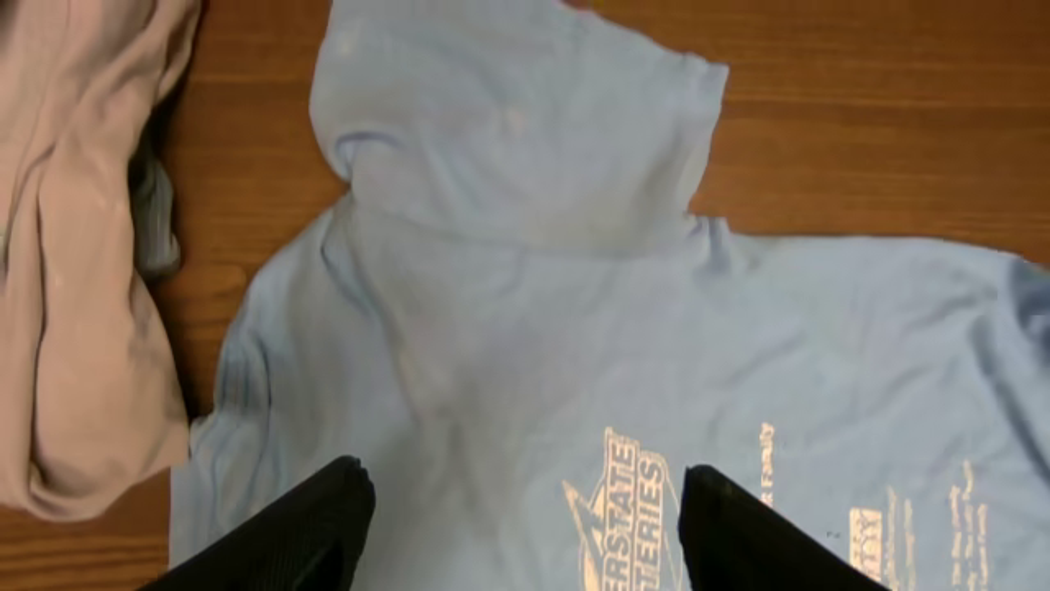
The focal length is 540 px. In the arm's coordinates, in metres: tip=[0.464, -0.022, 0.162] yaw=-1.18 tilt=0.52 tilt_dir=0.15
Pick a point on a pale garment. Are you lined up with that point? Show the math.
Pale garment: pixel (92, 51)
Going straight down, the gripper lands at: (478, 382)
Offset right in the image: about -0.146 m
Offset up in the image: about 0.127 m
Image right, in the arm's axes = (cos(yaw), sin(yaw)) = (cos(-1.18), sin(-1.18)) = (0.381, -0.925)
Image up, in the arm's axes = (-sin(yaw), cos(yaw)) = (0.925, 0.381)
Move = offset right * image right + offset up * image up = -0.146 * (0.381, -0.925) + 0.127 * (0.925, 0.381) = (0.062, 0.183) m
New position = tip + move = (0.464, -0.022) + (0.062, 0.183) = (0.526, 0.161) m
Length of the move = sqrt(0.062^2 + 0.183^2) = 0.193 m
Lined up (within 0.02 m)? 0.193 >= 0.02, so no
